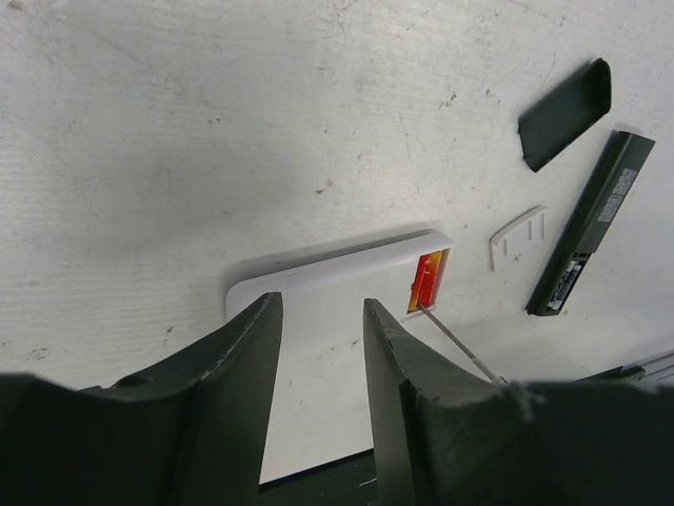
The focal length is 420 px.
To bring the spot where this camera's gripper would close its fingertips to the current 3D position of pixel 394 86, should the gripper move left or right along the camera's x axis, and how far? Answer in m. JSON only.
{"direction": "right", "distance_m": 0.033}

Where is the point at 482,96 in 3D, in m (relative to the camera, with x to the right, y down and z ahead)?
(0.079, -0.086, 0.219)

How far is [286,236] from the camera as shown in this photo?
0.20 m

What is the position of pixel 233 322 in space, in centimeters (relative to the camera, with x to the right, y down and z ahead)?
(-2.8, 1.8, 11.4)

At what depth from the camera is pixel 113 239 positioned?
16.6 centimetres

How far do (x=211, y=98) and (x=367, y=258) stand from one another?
11.0 centimetres

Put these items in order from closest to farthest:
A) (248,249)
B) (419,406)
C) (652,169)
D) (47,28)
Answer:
(419,406)
(47,28)
(248,249)
(652,169)

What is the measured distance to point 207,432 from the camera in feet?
0.23

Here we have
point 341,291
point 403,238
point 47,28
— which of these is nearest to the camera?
point 47,28

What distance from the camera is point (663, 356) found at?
0.58 metres

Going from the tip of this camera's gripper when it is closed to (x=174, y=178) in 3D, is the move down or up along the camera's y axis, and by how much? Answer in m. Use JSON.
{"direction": "up", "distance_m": 0.049}

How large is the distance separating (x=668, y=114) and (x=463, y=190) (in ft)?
0.64

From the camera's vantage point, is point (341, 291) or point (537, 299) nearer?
point (341, 291)

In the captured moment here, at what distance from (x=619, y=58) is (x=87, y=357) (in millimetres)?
341

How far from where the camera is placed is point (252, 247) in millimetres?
197

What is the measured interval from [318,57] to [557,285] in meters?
0.26

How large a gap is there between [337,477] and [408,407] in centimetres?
30.6

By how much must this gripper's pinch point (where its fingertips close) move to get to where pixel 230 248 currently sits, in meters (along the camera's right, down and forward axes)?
(-0.044, -0.022, 0.043)

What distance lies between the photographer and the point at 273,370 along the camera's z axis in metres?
0.14

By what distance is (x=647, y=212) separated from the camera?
1.189 ft

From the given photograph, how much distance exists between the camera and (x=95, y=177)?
0.502 ft

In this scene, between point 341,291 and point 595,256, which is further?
point 595,256

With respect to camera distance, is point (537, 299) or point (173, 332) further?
point (537, 299)

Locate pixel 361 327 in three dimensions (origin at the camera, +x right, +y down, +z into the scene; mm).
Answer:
(16, 41, 243)

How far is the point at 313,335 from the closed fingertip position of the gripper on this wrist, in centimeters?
8.1

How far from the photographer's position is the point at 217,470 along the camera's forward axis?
78 millimetres

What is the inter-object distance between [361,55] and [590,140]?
0.19 meters
